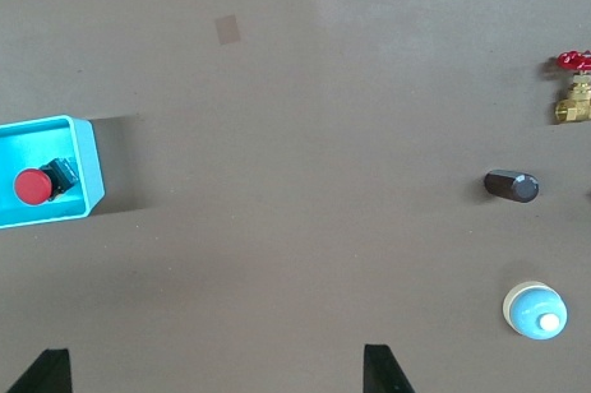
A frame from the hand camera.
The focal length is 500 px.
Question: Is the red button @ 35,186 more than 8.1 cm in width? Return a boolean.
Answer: False

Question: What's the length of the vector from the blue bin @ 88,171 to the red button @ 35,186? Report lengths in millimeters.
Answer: About 57 mm

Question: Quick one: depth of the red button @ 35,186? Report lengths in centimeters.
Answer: About 50.8 cm

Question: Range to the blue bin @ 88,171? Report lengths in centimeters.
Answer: About 53.9 cm

